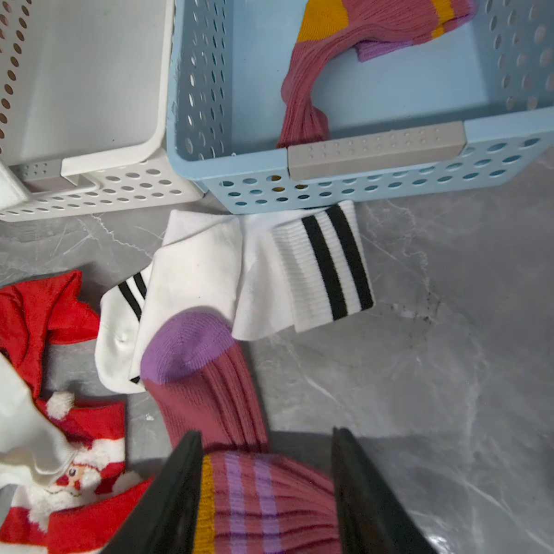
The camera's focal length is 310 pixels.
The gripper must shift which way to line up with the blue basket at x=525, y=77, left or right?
Right
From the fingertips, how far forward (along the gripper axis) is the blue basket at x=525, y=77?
15.7 cm
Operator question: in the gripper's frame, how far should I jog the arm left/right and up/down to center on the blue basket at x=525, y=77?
16.1 cm to the right / 10.1 cm up
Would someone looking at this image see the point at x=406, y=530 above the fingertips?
No
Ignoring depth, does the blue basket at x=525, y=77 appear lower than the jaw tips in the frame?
No
